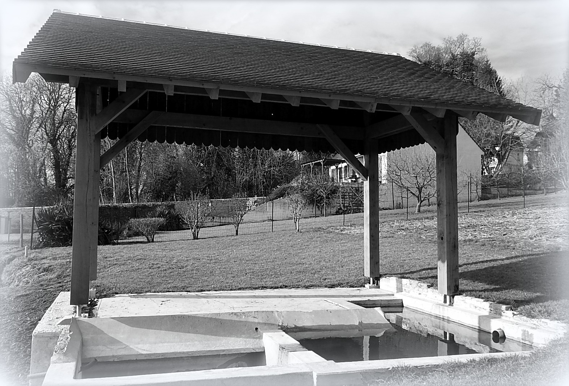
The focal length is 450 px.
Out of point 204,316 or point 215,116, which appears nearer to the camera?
point 204,316

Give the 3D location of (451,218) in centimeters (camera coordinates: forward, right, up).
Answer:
(769, 282, -43)

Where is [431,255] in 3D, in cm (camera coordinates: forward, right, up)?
(1371, 445, -188)

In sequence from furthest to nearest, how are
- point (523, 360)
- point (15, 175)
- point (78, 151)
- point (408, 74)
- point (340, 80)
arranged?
1. point (15, 175)
2. point (408, 74)
3. point (340, 80)
4. point (78, 151)
5. point (523, 360)

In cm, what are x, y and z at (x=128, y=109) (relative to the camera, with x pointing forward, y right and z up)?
(868, -297, 160)

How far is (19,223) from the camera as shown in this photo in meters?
19.0

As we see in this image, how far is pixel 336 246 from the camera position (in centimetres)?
1612

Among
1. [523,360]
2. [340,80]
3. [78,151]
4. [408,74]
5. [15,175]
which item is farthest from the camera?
[15,175]

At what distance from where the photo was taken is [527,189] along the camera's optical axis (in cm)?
2666

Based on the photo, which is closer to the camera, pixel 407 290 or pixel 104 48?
pixel 104 48

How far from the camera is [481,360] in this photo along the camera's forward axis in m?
4.71

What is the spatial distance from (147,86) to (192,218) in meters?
12.1

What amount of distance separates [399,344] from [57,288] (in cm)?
812

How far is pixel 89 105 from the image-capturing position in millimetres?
6469

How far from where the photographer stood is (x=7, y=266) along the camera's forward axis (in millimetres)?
13016

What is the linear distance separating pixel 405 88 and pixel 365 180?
2606mm

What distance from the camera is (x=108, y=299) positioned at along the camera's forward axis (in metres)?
7.84

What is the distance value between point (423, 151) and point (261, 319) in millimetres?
18933

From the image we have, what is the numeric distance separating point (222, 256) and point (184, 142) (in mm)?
6090

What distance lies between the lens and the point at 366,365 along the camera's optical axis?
4453mm

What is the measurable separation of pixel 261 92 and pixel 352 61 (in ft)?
11.8

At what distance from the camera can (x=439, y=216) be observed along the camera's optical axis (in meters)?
7.78

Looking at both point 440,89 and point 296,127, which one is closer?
point 440,89
